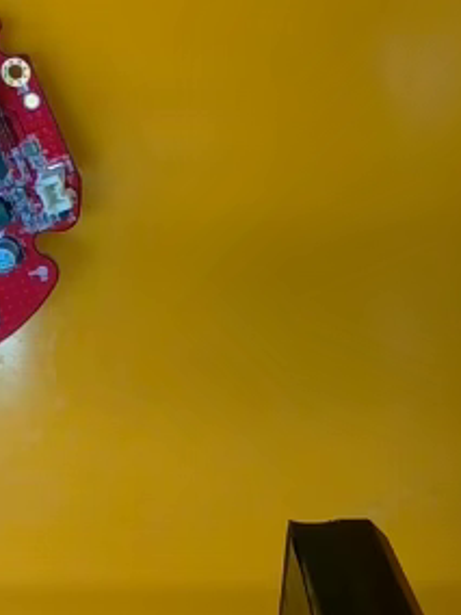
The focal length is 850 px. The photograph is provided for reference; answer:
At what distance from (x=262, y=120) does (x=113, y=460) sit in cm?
11.0

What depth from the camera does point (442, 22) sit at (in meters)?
0.182

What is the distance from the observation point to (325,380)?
238mm

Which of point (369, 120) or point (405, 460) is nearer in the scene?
point (369, 120)

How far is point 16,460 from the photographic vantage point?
0.801ft

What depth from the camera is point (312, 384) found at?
239 mm

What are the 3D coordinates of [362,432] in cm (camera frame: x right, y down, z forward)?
(3.5, 3.3, 25.1)

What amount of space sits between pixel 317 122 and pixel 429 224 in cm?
4.0

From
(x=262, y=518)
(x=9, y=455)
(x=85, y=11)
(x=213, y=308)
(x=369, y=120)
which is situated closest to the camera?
(x=85, y=11)

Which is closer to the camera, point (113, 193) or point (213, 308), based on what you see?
point (113, 193)

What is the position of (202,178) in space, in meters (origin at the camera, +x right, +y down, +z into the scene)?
(-0.006, -0.030, 0.197)

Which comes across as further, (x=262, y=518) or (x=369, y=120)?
(x=262, y=518)

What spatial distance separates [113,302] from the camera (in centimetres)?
21.5

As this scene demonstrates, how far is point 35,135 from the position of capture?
0.176 m

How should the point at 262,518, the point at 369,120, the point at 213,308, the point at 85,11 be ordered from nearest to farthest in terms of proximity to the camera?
the point at 85,11 < the point at 369,120 < the point at 213,308 < the point at 262,518

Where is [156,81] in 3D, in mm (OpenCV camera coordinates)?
(-16, -49, 181)

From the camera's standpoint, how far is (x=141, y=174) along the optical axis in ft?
0.638

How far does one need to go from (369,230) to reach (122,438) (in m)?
0.089

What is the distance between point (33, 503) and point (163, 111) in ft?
0.422

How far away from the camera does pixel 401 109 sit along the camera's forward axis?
7.59 inches

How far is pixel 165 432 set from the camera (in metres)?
0.243

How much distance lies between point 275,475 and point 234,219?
86mm

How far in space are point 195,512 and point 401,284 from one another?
3.69 inches
